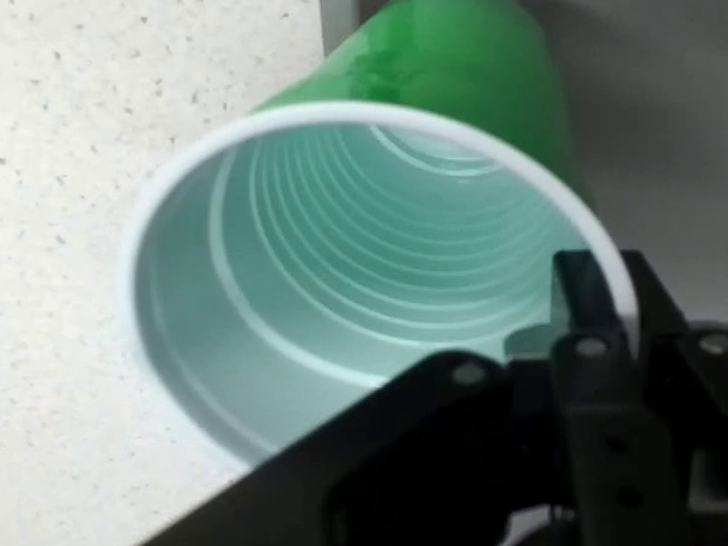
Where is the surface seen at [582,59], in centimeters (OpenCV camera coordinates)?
(7.0, -6.9, 27.3)

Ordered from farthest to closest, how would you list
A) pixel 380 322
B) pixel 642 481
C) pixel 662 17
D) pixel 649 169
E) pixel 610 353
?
1. pixel 649 169
2. pixel 662 17
3. pixel 380 322
4. pixel 610 353
5. pixel 642 481

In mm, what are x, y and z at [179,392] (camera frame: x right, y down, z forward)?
(-34, 22, 171)

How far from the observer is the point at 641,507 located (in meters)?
0.09

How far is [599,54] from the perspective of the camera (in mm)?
271

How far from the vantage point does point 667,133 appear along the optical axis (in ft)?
0.93

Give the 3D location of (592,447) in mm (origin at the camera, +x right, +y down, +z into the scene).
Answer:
(25, 19, 96)

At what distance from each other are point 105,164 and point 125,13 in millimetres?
62

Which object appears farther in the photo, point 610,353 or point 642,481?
point 610,353

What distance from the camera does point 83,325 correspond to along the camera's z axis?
0.39m

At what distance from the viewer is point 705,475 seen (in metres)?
0.12

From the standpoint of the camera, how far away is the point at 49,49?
30.5cm

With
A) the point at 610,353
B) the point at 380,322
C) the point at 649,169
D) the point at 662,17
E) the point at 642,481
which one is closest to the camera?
the point at 642,481

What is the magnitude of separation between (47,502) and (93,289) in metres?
0.15

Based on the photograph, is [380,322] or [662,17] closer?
[380,322]

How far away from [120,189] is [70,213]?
0.03m

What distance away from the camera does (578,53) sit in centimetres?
27.1

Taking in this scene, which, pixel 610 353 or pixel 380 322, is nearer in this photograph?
pixel 610 353

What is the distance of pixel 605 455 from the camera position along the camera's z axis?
0.309 ft

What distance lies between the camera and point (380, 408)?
4.44 inches

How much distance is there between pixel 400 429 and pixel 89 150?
25.2 cm

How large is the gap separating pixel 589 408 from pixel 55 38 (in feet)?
0.84

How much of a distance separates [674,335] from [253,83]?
206 mm
